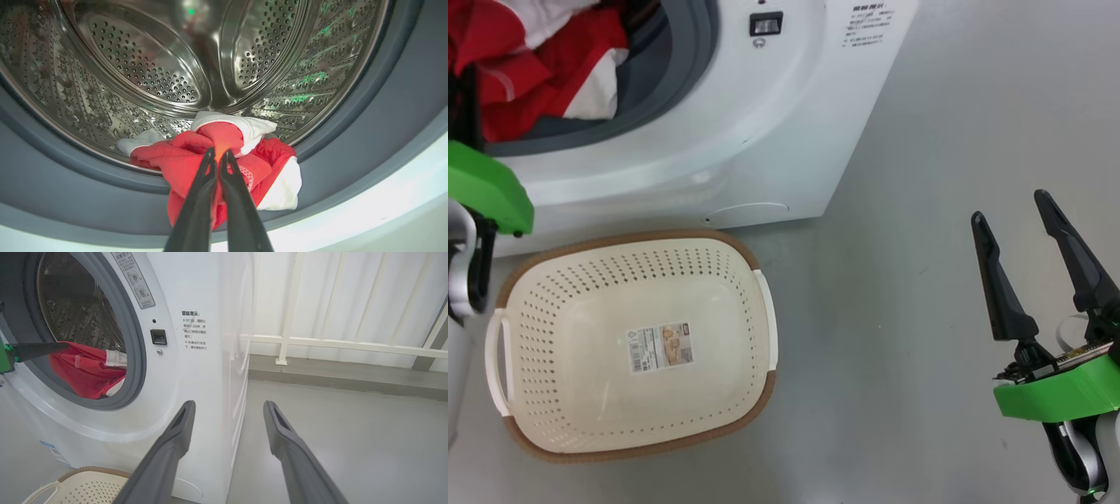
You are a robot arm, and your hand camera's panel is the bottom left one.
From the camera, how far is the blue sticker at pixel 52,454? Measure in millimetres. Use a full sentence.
From the lens, the blue sticker at pixel 52,454 is about 536 mm away.
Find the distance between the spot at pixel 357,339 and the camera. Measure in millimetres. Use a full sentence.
Along the camera's viewing axis, the spot at pixel 357,339 is 1011 mm out.
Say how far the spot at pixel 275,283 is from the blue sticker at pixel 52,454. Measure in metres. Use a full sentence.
Going straight from the spot at pixel 275,283 to the blue sticker at pixel 52,454 covers 1.304 m.
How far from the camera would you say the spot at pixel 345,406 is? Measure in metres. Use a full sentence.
In this image, the depth of the spot at pixel 345,406 is roughly 0.882 m.
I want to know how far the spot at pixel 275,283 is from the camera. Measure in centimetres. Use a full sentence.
From the lens, the spot at pixel 275,283 is about 101.2 cm away.
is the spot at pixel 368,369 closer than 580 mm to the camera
no
